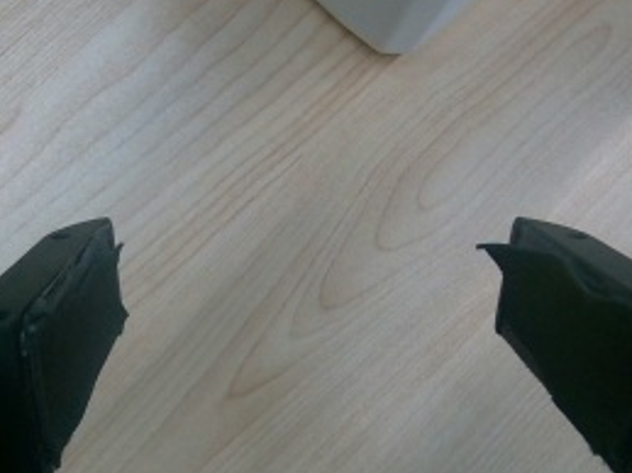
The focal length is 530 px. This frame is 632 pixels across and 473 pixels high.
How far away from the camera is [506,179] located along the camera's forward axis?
0.207 m

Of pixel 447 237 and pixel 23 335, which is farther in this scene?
pixel 447 237

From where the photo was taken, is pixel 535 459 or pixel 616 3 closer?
pixel 535 459

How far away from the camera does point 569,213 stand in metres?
0.209

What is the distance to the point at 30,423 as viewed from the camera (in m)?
0.069

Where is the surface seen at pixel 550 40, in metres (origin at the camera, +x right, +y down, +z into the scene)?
(0.090, -0.076, 0.215)

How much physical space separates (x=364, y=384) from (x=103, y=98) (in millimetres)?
141

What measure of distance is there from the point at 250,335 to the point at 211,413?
3.1cm

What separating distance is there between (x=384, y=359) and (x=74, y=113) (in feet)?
0.473

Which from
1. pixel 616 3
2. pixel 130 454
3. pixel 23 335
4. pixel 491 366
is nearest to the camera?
pixel 23 335

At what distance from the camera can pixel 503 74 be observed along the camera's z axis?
211 millimetres

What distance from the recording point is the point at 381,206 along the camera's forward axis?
7.86 inches

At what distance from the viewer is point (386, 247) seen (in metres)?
0.198

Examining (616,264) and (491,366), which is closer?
(616,264)

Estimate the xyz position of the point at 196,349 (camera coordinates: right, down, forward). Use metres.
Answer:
(-0.043, 0.041, 0.185)

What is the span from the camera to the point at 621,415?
7.6 cm

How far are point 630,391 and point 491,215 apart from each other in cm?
13.7

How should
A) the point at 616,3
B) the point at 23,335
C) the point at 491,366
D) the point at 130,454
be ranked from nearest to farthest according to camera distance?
the point at 23,335 < the point at 130,454 < the point at 491,366 < the point at 616,3

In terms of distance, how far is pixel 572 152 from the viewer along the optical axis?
0.695ft

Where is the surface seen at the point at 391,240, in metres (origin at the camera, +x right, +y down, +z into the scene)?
(0.027, 0.002, 0.199)

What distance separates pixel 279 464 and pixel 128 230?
100 millimetres

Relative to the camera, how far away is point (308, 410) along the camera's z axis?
18.9 centimetres
